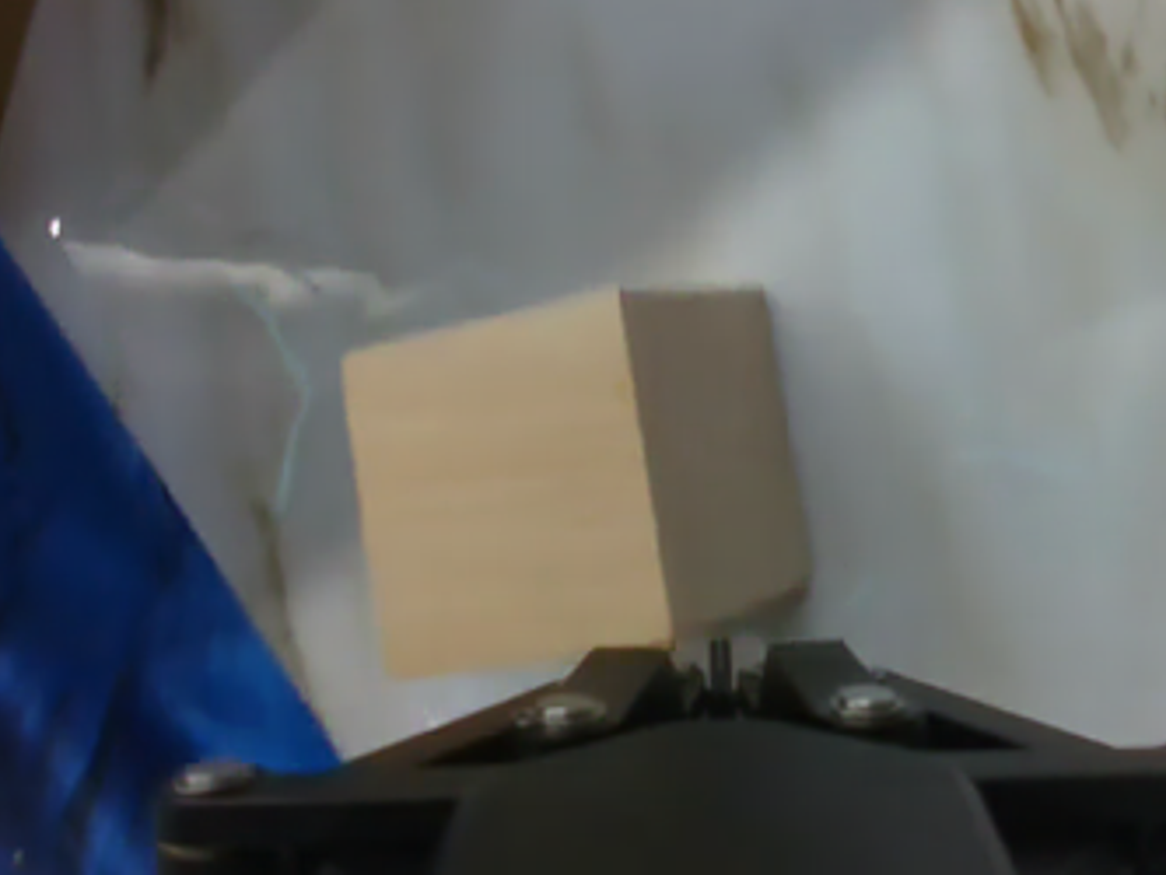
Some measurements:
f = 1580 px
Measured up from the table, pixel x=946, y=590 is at 0 cm.
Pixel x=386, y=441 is 6 cm above the table.
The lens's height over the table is 28 cm.
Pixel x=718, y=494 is 3 cm above the table.
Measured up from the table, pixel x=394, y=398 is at 6 cm.
